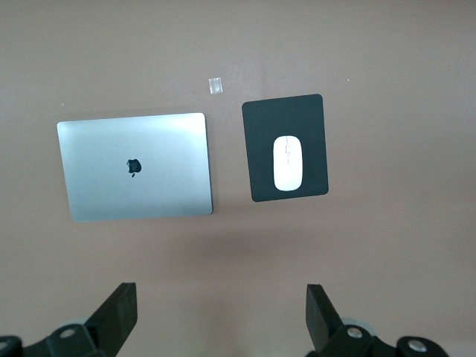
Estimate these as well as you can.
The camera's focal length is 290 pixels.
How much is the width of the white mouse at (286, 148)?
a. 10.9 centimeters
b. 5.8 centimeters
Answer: b
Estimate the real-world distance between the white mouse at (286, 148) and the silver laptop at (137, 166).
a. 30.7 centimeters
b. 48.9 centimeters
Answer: a
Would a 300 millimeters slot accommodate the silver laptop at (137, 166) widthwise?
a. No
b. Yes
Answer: b
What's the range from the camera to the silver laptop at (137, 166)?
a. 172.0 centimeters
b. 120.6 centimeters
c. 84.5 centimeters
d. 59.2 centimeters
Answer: d
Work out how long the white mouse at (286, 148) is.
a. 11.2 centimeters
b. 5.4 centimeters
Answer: a
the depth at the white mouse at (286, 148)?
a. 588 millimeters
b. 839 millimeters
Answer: a
